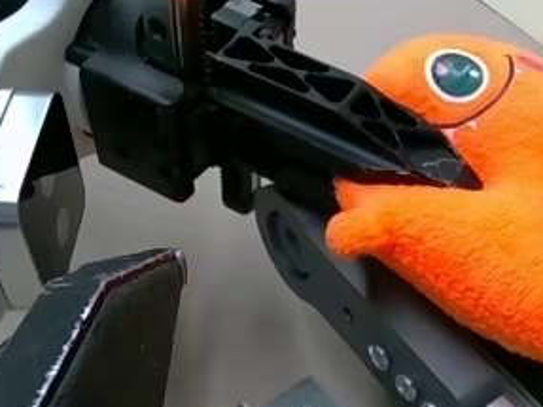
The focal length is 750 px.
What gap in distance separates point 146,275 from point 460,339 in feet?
0.385

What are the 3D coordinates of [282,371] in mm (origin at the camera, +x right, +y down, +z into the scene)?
(4, 57, 252)

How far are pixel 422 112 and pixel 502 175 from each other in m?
0.028

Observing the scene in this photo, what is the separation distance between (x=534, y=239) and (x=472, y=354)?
36 mm

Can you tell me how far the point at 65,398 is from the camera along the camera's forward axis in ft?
0.215

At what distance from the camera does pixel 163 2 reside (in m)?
0.176

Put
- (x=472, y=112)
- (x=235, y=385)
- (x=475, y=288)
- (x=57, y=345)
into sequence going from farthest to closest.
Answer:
(x=235, y=385) → (x=472, y=112) → (x=475, y=288) → (x=57, y=345)

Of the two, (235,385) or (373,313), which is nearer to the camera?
(373,313)

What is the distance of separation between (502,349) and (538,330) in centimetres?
2.5

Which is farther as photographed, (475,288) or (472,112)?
(472,112)

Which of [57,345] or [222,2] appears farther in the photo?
[222,2]

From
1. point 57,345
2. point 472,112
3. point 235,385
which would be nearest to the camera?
point 57,345

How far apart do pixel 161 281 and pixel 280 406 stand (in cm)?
13.4

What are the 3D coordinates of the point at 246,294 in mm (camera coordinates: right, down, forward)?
(-9, 33, 275)

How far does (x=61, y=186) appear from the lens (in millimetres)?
185

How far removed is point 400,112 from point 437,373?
0.065 meters

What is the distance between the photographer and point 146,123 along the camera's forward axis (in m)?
0.190

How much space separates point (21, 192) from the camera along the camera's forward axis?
16.0 centimetres

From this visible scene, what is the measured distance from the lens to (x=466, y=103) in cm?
19.5

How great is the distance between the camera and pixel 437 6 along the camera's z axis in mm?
417

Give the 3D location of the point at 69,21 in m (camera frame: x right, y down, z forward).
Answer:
(-0.049, -0.044, 0.192)

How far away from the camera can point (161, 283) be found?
0.095 metres

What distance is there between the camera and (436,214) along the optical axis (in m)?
0.170
